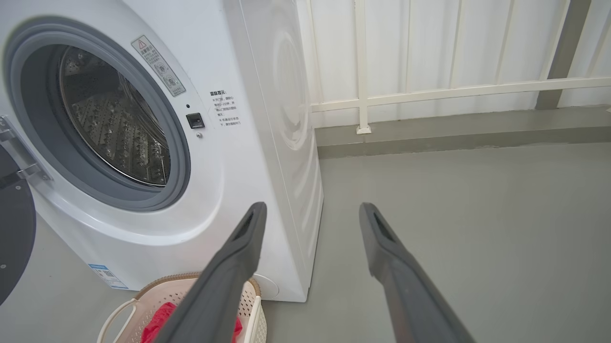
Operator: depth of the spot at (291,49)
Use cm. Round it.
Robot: Around 49 centimeters.
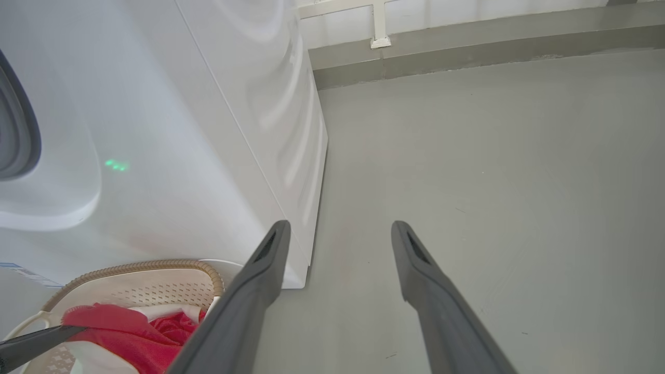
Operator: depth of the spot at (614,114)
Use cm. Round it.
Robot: Around 54 centimeters.
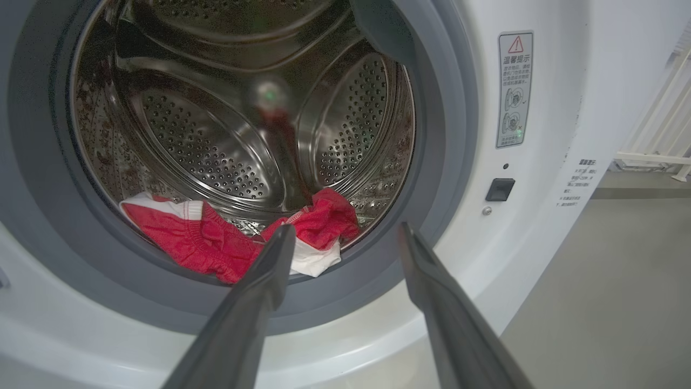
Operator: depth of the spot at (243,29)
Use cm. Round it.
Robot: Around 36 centimeters.
